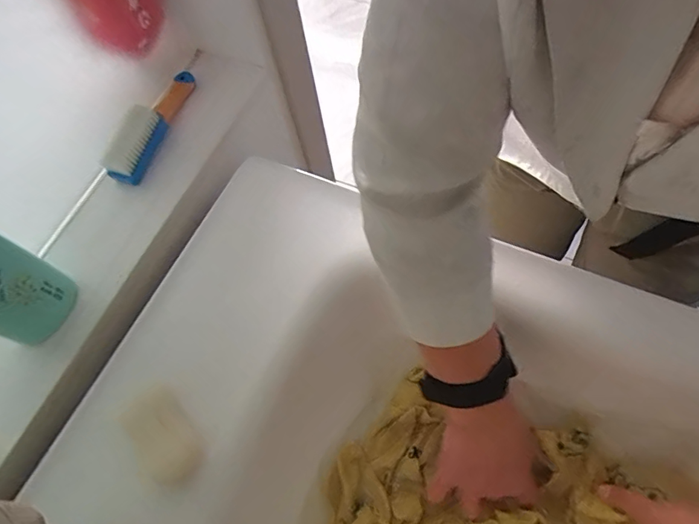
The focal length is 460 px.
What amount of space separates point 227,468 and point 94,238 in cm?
26.1

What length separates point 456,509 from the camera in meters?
0.462

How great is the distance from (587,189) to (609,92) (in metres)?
0.099

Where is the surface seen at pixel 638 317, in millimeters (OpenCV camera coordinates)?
(266, 51, 426)

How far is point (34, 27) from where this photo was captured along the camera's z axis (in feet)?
1.234

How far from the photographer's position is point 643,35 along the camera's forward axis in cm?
19.8

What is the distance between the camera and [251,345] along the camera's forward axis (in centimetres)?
43.8

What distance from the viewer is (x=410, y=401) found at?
487mm

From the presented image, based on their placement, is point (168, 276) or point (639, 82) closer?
point (639, 82)

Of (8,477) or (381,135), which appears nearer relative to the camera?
(381,135)

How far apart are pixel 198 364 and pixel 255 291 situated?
3.44 inches

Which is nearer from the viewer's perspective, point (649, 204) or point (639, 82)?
point (639, 82)

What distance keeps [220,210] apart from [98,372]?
19.4cm

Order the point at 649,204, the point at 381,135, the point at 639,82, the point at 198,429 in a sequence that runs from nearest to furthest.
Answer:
1. the point at 639,82
2. the point at 381,135
3. the point at 649,204
4. the point at 198,429

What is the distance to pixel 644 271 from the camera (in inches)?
23.14

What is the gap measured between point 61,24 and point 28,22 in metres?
0.070

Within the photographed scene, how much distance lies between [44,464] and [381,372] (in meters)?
0.328

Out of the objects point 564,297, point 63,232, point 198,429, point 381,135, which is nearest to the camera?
point 381,135

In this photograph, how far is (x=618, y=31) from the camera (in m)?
0.198

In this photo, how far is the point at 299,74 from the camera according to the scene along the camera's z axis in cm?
60.3

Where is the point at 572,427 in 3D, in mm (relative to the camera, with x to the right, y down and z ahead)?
(217, 160, 450)

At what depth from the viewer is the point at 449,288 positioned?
317 millimetres

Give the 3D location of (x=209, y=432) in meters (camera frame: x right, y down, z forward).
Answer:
(-0.119, 0.146, 0.396)
